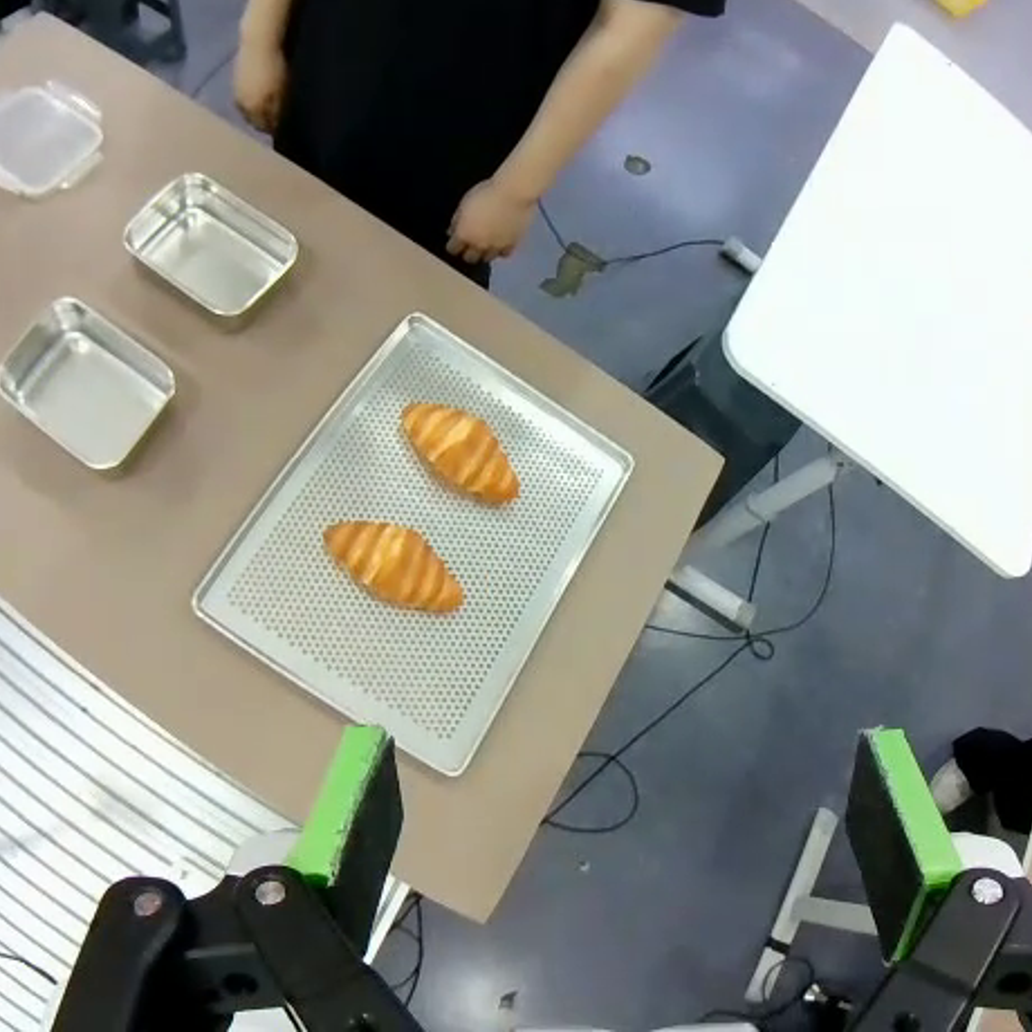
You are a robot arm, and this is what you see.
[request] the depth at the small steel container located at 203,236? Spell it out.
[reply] eight hundred millimetres
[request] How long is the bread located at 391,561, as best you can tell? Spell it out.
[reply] one hundred twenty-four millimetres
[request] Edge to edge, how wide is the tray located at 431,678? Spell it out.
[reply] three hundred nine millimetres
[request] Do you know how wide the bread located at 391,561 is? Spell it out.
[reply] seventy-three millimetres
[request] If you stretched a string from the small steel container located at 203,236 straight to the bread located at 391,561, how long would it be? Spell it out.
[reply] four hundred forty-eight millimetres
